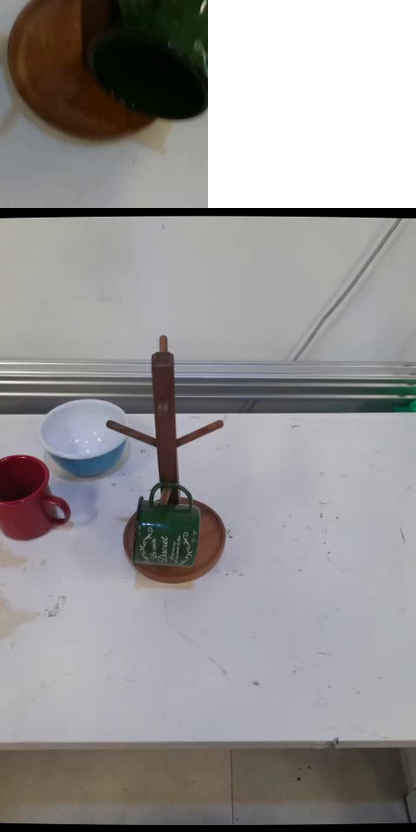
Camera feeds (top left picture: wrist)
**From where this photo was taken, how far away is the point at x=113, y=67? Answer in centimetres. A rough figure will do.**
About 43 centimetres

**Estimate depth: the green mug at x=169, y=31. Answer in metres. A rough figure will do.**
About 0.37 metres

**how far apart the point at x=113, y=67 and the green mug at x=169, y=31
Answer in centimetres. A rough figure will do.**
About 7 centimetres

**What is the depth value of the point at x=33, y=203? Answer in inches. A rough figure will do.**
About 18 inches

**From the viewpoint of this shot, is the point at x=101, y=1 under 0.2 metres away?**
No

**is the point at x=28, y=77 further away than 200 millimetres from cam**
Yes

